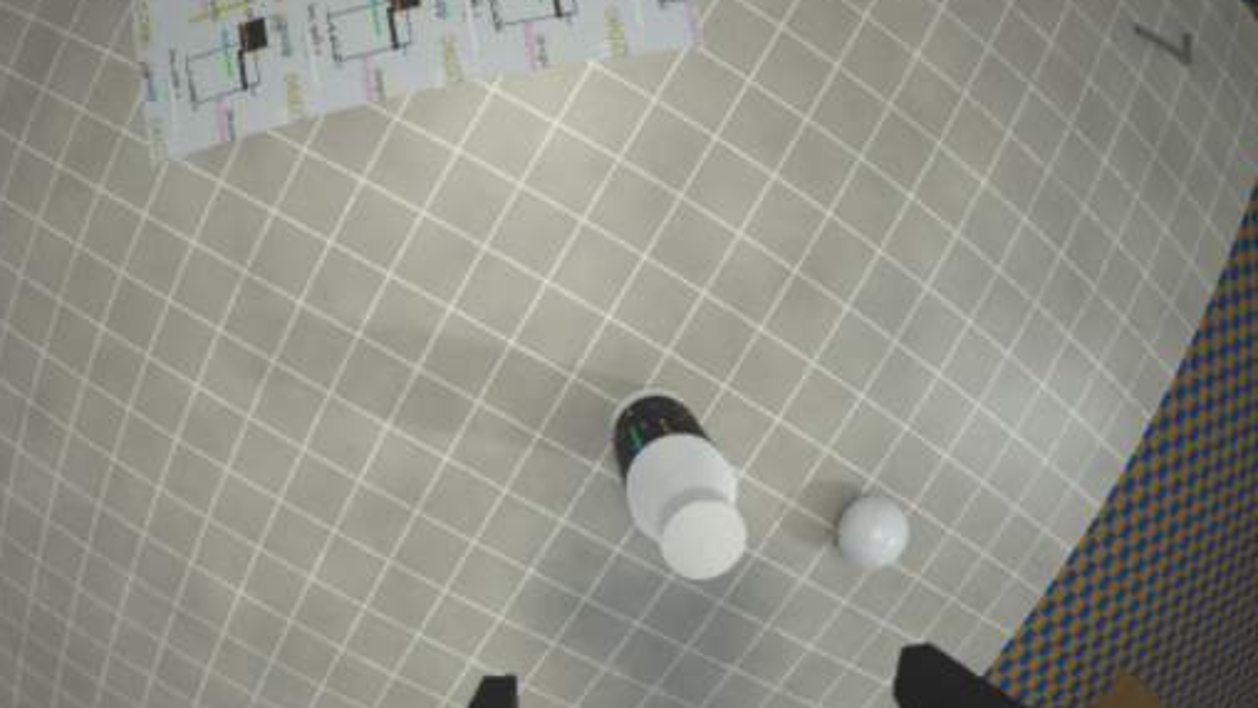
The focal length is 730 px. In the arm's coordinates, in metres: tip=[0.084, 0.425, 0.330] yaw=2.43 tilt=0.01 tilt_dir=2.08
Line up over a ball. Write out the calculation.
Ball: at (872, 533)
Where the gripper would land: (612, 389)
Error right in the picture: about 0.136 m
Error up in the picture: about -0.073 m
Picture right, in the arm's axes = (cos(yaw), sin(yaw)) = (cos(2.43), sin(2.43)) = (-0.757, 0.653)
Picture up, in the arm's axes = (-sin(yaw), cos(yaw)) = (-0.653, -0.757)
Move = error right * picture right + error up * picture up = 0.136 * (-0.757, 0.653) + (-0.073) * (-0.653, -0.757) = (-0.055, 0.144) m
Target = tip + move = (0.084, 0.425) + (-0.055, 0.144) = (0.029, 0.569) m
Distance to move = sqrt((-0.055)^2 + 0.144^2) = 0.154 m
Lined up already (within 0.02 m)? 0.154 >= 0.02, so no
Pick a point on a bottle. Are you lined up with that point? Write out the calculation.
Bottle: at (677, 483)
Where the gripper would land: (612, 389)
Error right in the picture: about 0.014 m
Error up in the picture: about -0.007 m
Picture right, in the arm's axes = (cos(yaw), sin(yaw)) = (cos(2.43), sin(2.43)) = (-0.757, 0.653)
Picture up, in the arm's axes = (-sin(yaw), cos(yaw)) = (-0.653, -0.757)
Move = error right * picture right + error up * picture up = 0.014 * (-0.757, 0.653) + (-0.007) * (-0.653, -0.757) = (-0.006, 0.014) m
Target = tip + move = (0.084, 0.425) + (-0.006, 0.014) = (0.078, 0.439) m
Distance to move = sqrt((-0.006)^2 + 0.014^2) = 0.015 m
Lined up (within 0.02 m)? 0.015 < 0.02, so yes
